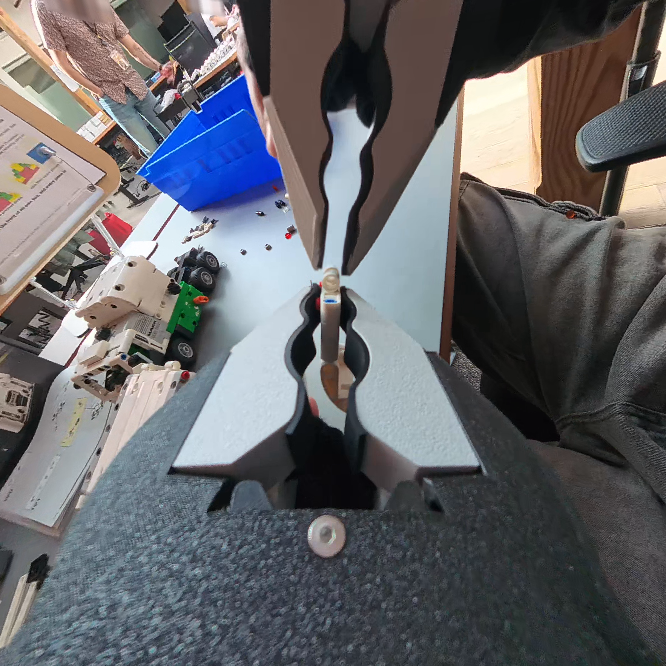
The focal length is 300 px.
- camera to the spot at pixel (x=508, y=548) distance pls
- 5.1 cm.
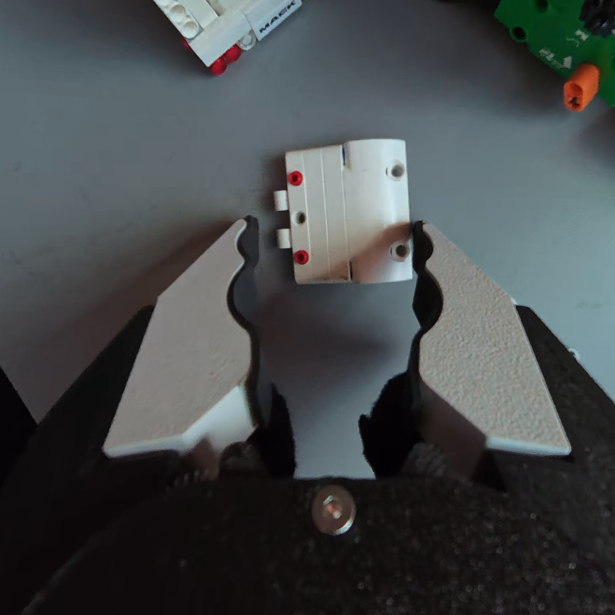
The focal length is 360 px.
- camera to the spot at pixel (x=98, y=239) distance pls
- 17.1 cm.
